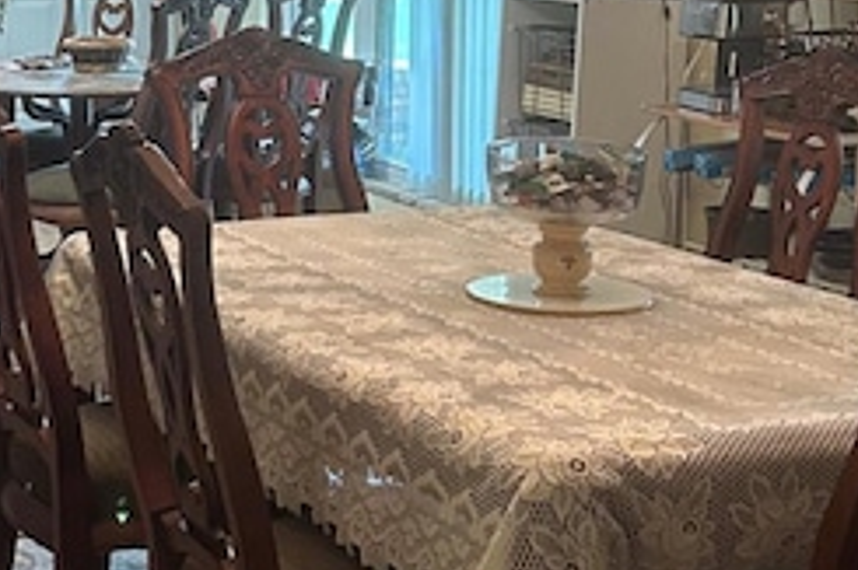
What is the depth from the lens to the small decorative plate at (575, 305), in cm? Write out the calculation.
Edges: (466, 292), (653, 298)
Real size across the line of sight ≈ 29.3 cm
Size in pixels = √((653 − 466)² + (298 − 292)²) = 187 px
Focal length ≈ 2130 px
Depth = focal length × real size / size in pixels = 2130 × 29.3 / 187 = 333.7 cm
